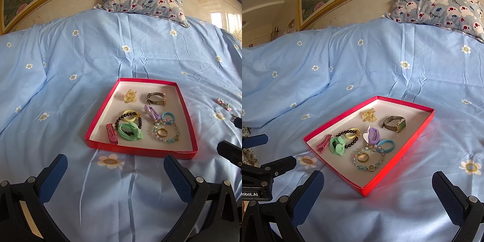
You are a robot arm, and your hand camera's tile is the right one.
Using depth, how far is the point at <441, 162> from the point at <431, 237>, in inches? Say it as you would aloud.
Five inches.

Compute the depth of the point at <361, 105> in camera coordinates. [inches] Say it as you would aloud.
Sixteen inches.

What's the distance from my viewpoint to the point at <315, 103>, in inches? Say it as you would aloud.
Twenty-six inches.

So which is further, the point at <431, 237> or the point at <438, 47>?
The point at <438, 47>.

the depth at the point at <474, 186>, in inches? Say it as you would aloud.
Five inches.

